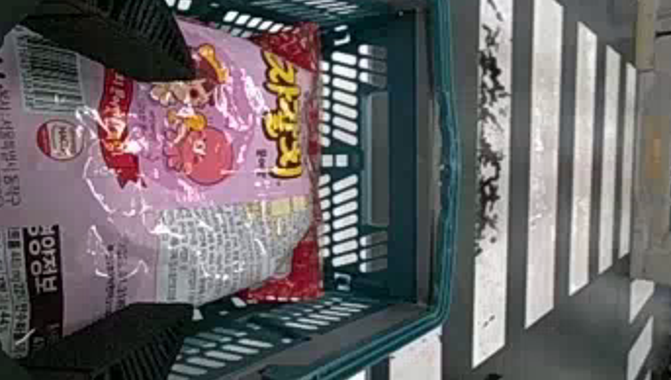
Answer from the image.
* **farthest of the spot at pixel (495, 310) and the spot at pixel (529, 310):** the spot at pixel (529, 310)
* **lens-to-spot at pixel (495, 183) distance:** 2.38 m
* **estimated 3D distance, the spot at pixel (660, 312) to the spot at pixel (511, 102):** 7.63 m
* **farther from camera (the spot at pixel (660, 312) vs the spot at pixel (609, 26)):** the spot at pixel (660, 312)
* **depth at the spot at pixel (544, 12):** 2.79 m
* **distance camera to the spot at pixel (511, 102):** 2.47 m
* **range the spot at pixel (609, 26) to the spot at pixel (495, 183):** 2.85 m
